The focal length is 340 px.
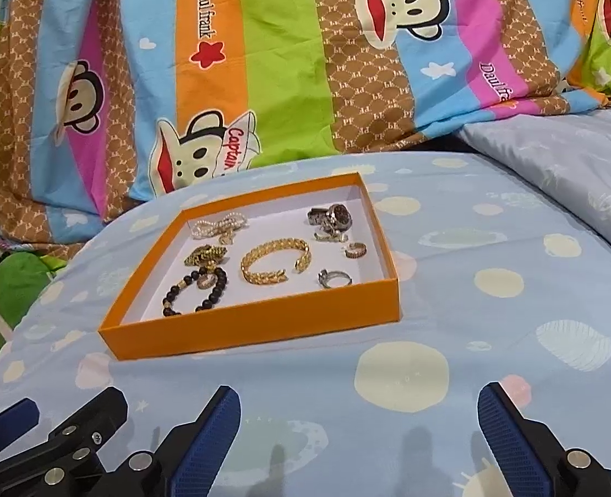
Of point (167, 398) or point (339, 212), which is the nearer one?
point (167, 398)

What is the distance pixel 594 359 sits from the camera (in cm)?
12.9

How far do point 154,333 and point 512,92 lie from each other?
2.216 feet

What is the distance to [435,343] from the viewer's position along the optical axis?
0.565 ft

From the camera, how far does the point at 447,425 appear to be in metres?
0.13

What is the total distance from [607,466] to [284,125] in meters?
0.60

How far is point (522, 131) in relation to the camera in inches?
16.48

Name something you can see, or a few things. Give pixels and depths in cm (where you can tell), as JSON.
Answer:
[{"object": "orange tray", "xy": [252, 323], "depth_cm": 19.7}, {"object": "gold chain bracelet", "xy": [276, 261]}, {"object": "watch", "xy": [331, 217], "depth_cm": 30.6}, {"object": "black bead bracelet", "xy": [194, 290]}]

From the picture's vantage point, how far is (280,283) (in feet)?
0.85

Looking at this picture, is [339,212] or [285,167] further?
[285,167]

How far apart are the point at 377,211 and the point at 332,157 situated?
224mm

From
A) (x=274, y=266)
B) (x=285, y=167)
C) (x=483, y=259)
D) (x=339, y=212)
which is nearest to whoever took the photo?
(x=483, y=259)

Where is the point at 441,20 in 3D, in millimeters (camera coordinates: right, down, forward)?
(242, -474, 534)

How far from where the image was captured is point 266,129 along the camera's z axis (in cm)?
57.3

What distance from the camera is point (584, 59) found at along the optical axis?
56.6 cm

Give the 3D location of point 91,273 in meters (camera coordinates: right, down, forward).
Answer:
(-0.279, 0.019, 0.377)

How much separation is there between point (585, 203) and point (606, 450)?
0.24 metres

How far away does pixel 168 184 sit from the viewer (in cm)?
58.5
